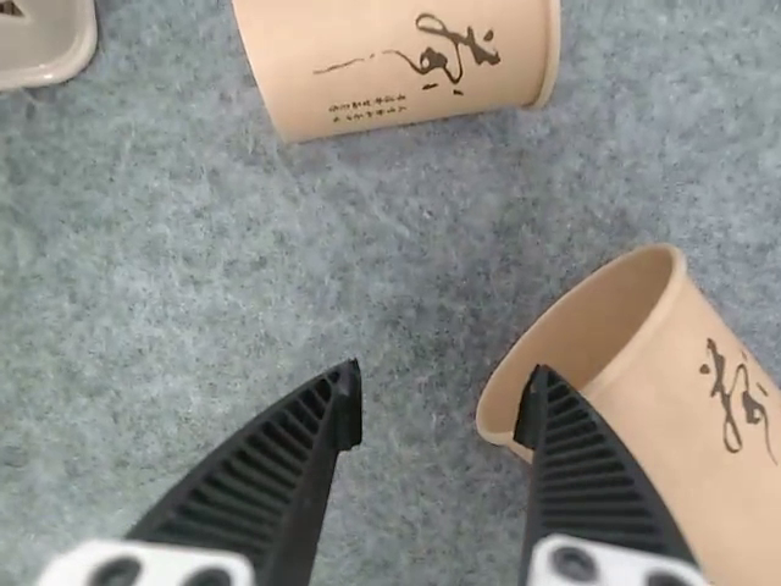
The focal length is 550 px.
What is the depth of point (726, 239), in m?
0.21
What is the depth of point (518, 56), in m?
0.16
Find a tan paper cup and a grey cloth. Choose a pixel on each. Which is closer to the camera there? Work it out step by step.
Tan paper cup: at (339, 66), depth ≈ 15.7 cm
Grey cloth: at (193, 263), depth ≈ 19.4 cm
Compare the depths: 15.7 < 19.4
Answer: tan paper cup
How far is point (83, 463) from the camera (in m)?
0.18
